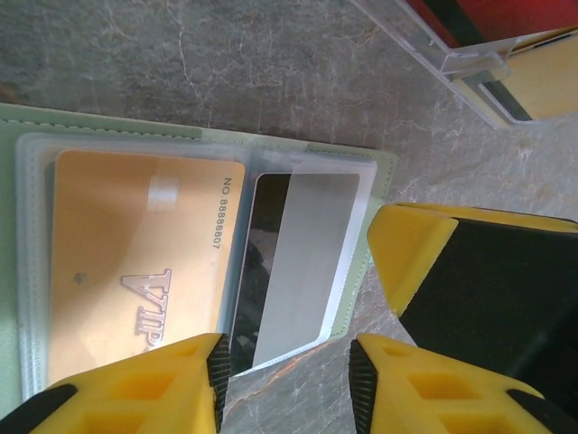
**Which is closer: the tan-gold card located at x=135, y=235, pixel x=390, y=52? Format: JSON**
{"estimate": "tan-gold card located at x=135, y=235"}

**Depth of the card holder located at x=108, y=121 from the viewer in m? Format: JSON**
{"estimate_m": 0.094}

**I'd like the distance from the camera to pixel x=232, y=321. Answer in m. Format: JSON**
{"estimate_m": 0.144}

**Is pixel x=44, y=273 farther from the camera than pixel x=517, y=51, or is it the other way around? Format: JSON**
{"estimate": "pixel x=517, y=51"}

**In this picture, how far from the camera is pixel x=116, y=382 in m? Format: JSON**
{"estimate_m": 0.066}

**What is the distance between the card holder located at x=108, y=121 and the tan-gold card located at x=135, y=235, measured point to point in m? Format: JSON**
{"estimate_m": 0.031}

**Depth order question: does pixel x=534, y=50 come after pixel x=414, y=213 going away from the camera? Format: JSON**
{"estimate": true}

